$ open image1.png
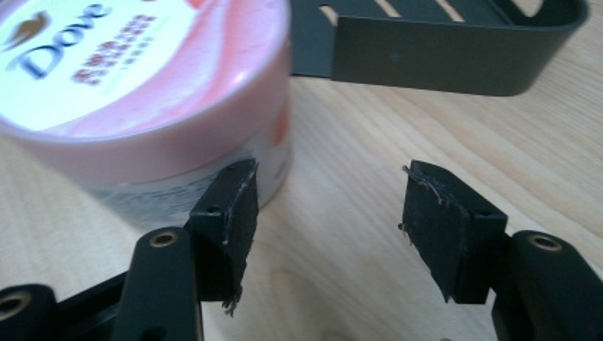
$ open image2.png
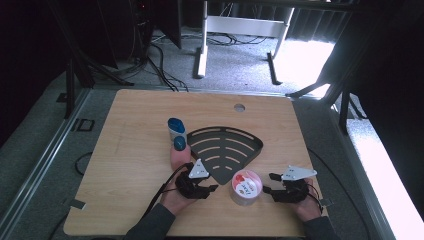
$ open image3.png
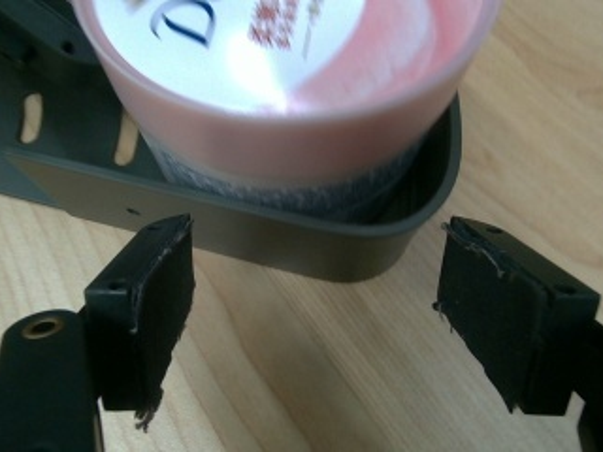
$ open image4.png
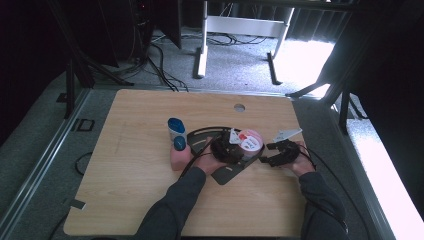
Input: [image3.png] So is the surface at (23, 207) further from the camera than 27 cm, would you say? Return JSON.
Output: {"result": false}
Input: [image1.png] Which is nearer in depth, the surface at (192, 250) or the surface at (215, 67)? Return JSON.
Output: {"result": "surface at (192, 250)"}
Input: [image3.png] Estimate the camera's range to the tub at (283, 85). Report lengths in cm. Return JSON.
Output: {"result_cm": 7.7}
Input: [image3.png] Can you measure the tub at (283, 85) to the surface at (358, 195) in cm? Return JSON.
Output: {"result_cm": 4.2}
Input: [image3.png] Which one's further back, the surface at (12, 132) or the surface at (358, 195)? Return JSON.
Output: {"result": "surface at (12, 132)"}
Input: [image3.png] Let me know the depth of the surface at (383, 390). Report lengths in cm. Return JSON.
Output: {"result_cm": 12.5}
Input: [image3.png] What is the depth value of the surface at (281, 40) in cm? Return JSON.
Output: {"result_cm": 8.1}
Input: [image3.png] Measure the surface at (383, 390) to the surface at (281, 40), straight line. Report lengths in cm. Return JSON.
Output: {"result_cm": 10.1}
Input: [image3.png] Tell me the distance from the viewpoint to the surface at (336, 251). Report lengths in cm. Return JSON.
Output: {"result_cm": 11.4}
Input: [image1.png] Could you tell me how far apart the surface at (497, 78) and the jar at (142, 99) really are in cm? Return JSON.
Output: {"result_cm": 16.8}
